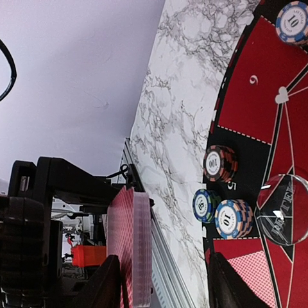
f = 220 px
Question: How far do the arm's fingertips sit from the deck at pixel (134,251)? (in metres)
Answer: 0.016

